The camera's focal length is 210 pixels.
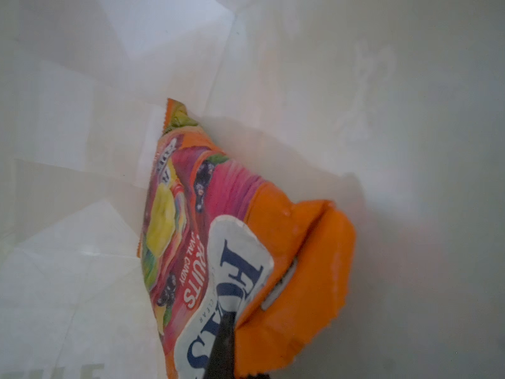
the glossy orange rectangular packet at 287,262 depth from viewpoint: 7 cm
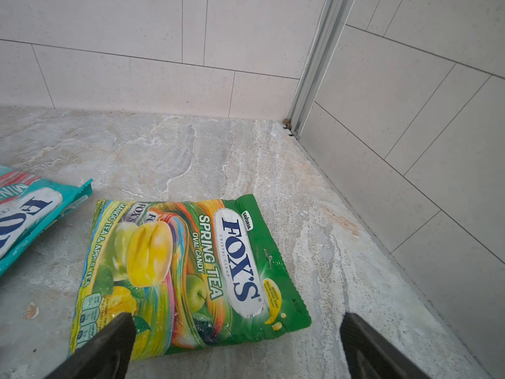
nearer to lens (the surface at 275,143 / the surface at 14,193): The surface at 14,193
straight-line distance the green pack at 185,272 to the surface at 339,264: 17 cm
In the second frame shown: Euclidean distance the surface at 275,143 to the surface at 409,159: 20 cm
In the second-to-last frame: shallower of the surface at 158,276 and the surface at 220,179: The surface at 220,179
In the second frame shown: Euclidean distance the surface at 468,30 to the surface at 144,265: 39 cm
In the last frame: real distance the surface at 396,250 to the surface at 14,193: 45 cm
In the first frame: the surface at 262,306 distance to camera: 8 cm
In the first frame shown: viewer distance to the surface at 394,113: 9 cm
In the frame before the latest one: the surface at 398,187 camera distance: 9 cm
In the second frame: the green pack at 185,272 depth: 15 cm
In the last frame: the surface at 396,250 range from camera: 32 cm
